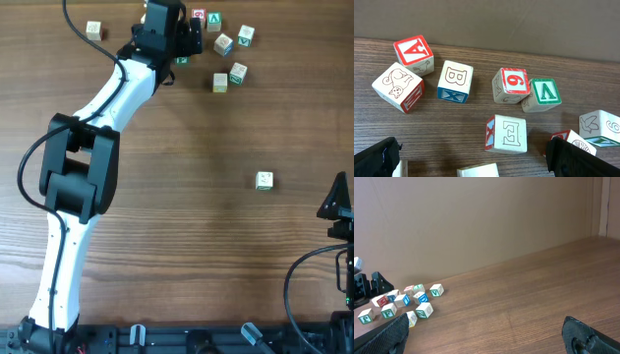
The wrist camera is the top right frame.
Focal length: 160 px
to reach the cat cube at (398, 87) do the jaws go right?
No.
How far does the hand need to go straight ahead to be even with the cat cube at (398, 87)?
5.4 centimetres.
